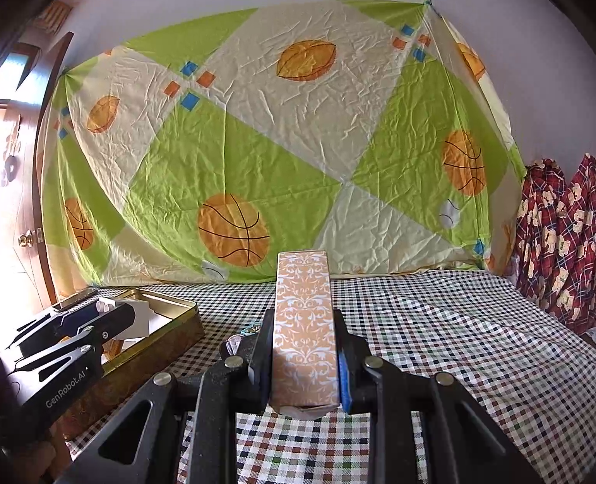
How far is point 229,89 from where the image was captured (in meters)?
0.428

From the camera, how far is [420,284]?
1.431ft

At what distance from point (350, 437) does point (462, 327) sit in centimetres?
23.9

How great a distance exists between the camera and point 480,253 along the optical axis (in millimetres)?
457

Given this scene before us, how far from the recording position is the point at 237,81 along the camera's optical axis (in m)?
0.425

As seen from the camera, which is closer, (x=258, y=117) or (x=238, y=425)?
(x=238, y=425)

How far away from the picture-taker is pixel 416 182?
457 mm

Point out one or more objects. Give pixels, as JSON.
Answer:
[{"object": "tin", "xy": [172, 314]}]

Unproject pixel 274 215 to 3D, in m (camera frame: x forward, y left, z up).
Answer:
(0.478, 0.047, 0.054)

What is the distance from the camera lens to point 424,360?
22.5 cm

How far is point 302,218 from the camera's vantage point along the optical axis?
18.84 inches

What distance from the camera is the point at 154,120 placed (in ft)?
1.429

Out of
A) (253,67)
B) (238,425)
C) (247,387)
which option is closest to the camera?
(247,387)

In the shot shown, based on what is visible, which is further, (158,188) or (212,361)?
(158,188)

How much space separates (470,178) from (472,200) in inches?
2.08

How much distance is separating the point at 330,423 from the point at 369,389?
0.148 meters

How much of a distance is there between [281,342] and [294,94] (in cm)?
49.2

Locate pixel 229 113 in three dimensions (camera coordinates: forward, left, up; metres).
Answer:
(0.439, 0.145, 0.274)
